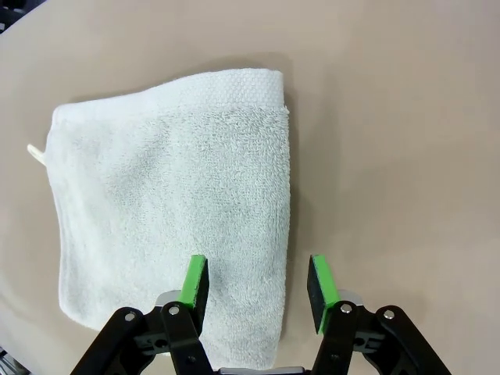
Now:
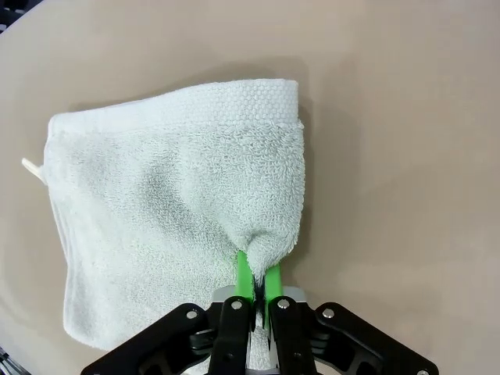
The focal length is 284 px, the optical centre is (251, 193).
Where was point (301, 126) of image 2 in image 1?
[285, 111]
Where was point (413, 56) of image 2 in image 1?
[393, 50]
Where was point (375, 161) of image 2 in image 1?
[356, 148]
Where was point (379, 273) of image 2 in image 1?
[363, 256]
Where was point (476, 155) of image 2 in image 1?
[455, 143]
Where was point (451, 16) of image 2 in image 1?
[430, 13]
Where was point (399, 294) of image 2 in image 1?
[383, 277]
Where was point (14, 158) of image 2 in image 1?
[16, 147]
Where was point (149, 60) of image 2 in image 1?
[147, 55]
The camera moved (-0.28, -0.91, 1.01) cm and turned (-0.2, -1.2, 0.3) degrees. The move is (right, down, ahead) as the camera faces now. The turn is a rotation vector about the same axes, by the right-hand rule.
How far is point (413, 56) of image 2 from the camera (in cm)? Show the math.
Match in image 1: (393, 50)
Lens distortion: too large to triangulate
Depth by eye ≈ 11.7 cm
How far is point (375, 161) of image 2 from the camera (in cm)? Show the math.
Match in image 1: (356, 148)
Lens distortion: too large to triangulate
Depth by eye ≈ 13.5 cm
